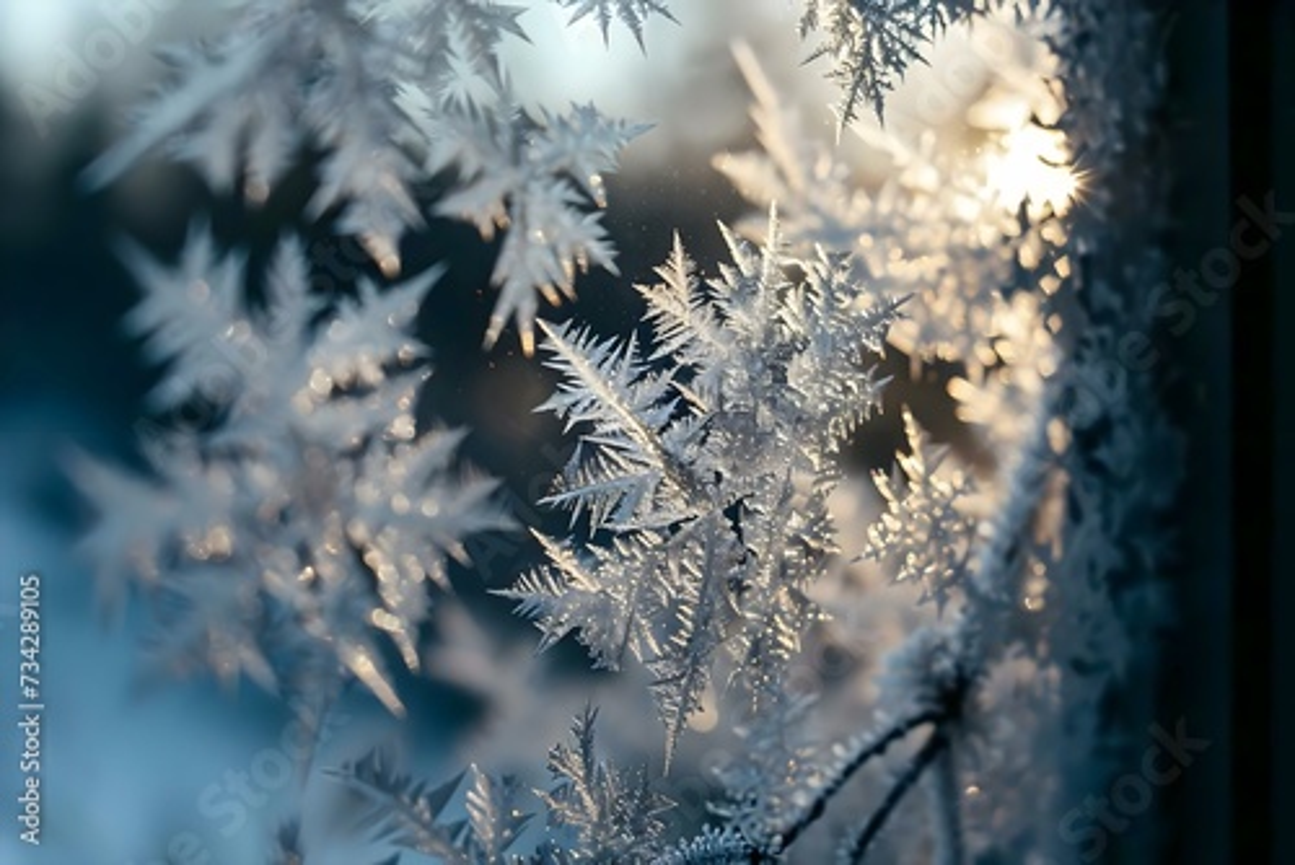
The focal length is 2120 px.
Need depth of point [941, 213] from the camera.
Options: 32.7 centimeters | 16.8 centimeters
16.8 centimeters
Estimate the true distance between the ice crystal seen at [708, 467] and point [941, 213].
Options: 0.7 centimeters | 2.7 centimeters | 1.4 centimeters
2.7 centimeters
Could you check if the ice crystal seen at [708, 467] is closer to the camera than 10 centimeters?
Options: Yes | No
No
